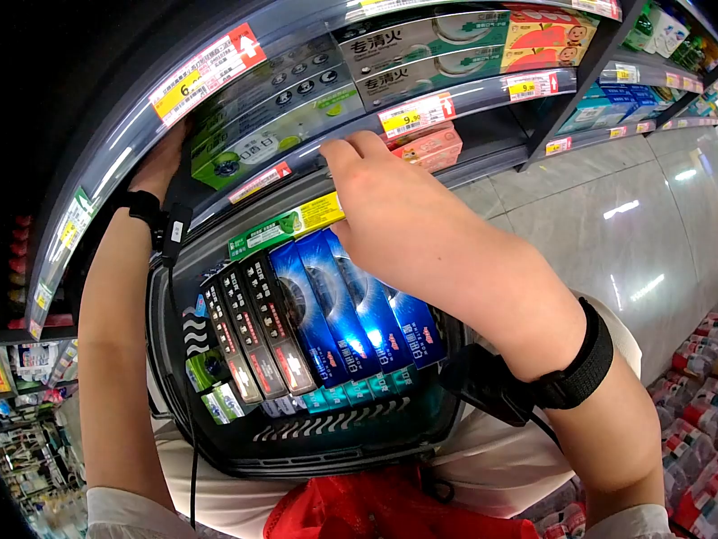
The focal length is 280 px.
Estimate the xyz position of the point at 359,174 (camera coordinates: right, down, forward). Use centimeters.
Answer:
(0.0, -5.1, 14.2)

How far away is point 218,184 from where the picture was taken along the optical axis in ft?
1.081

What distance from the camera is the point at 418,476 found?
272mm

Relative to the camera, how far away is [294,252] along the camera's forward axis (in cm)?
32.5

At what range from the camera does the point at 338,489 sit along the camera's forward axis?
10.66 inches

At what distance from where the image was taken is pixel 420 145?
18.69 inches

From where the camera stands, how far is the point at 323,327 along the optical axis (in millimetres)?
310

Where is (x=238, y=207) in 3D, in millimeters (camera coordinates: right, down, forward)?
(-163, -86, 343)

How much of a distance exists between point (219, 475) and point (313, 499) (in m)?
0.159

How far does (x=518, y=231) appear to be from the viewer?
0.614 m

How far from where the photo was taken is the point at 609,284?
1.822 feet

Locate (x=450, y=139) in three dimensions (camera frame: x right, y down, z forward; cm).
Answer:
(16.8, -24.9, 46.3)

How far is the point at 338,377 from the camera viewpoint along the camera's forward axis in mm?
304

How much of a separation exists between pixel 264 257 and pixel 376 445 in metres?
0.263

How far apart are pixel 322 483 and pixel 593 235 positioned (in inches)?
34.40
